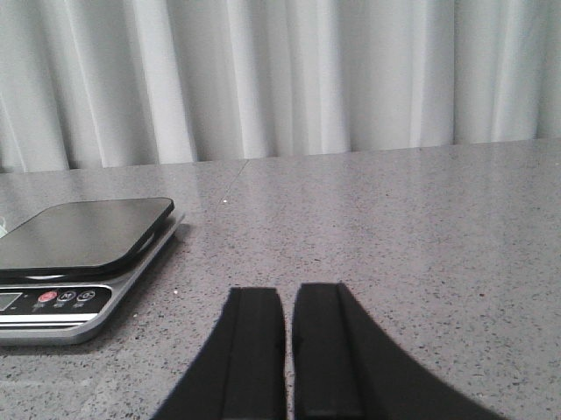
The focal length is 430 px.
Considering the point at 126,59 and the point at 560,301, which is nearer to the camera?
the point at 560,301

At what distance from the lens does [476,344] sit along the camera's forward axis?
0.255 metres

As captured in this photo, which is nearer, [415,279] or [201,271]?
[415,279]

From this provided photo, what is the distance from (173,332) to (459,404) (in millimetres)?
257

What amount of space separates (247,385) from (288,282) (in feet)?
0.892

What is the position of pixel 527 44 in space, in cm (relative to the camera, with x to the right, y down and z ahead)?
(35.7, -22.3, 62.4)

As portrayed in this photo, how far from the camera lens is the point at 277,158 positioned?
713mm

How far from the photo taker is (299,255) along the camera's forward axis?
1.246ft

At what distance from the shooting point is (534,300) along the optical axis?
291 millimetres

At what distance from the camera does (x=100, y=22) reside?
685mm

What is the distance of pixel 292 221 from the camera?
1.493 ft

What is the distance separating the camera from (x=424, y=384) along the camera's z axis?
6.7 cm

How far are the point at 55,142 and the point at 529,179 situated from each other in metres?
0.729

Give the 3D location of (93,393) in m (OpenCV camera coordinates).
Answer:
(-0.105, 0.110, 0.247)

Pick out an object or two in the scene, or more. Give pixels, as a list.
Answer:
- scale (79, 248)

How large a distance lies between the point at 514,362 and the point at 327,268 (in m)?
0.150

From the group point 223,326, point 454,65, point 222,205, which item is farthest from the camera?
point 454,65

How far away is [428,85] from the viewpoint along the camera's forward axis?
25.93 inches
